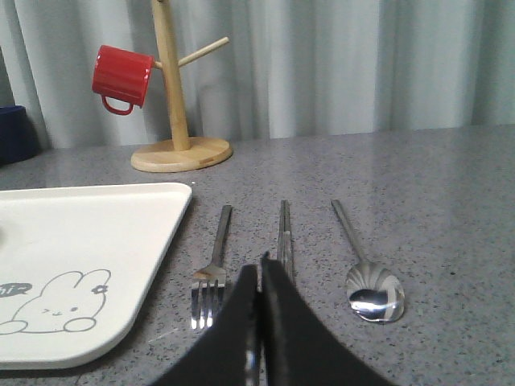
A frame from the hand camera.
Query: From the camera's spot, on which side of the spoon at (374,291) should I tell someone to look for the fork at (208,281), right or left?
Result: left
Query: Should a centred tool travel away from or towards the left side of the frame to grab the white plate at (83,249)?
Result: towards
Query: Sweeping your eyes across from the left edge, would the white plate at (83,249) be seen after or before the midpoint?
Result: before
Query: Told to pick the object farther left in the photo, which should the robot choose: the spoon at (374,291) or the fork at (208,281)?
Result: the fork
